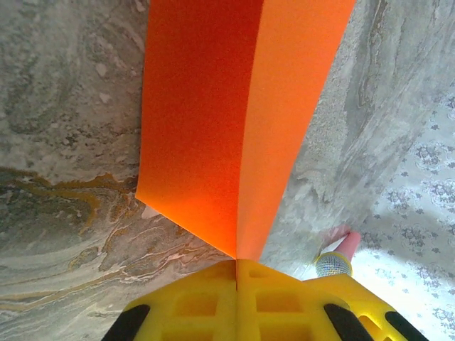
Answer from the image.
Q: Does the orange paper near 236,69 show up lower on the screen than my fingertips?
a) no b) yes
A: a
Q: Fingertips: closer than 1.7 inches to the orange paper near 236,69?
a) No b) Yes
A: a
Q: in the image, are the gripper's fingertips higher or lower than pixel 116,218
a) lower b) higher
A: a
